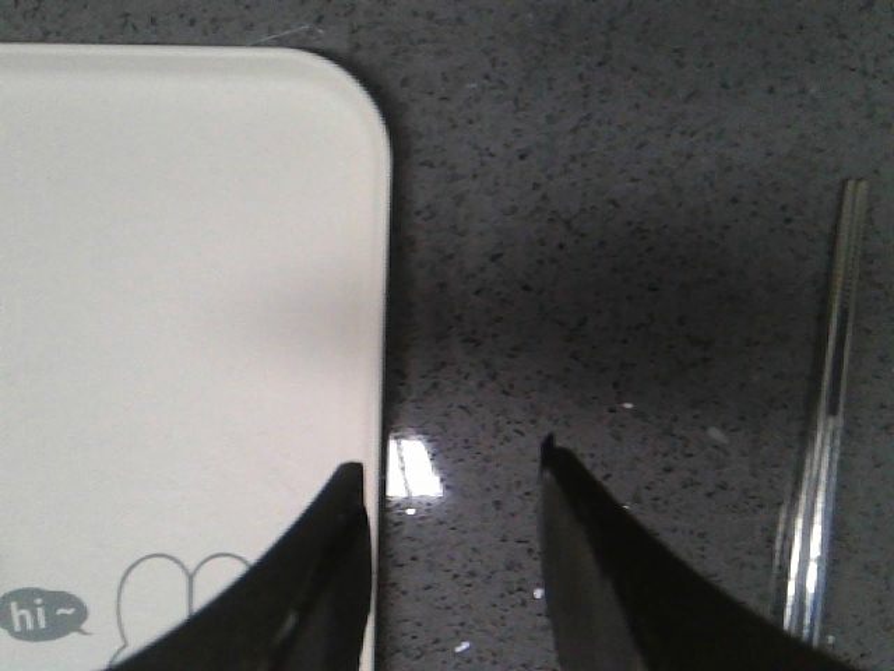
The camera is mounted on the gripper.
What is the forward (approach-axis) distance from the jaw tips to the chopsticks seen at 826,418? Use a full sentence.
Only counting the approach direction, the chopsticks seen at 826,418 is forward of the fingertip plane by 10.2 cm.
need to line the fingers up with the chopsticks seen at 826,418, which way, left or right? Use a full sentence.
The lateral correction needed for the chopsticks seen at 826,418 is to the right.
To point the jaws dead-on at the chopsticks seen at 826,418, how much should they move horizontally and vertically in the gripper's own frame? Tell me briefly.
Go 12.0 cm right and 3.8 cm down.
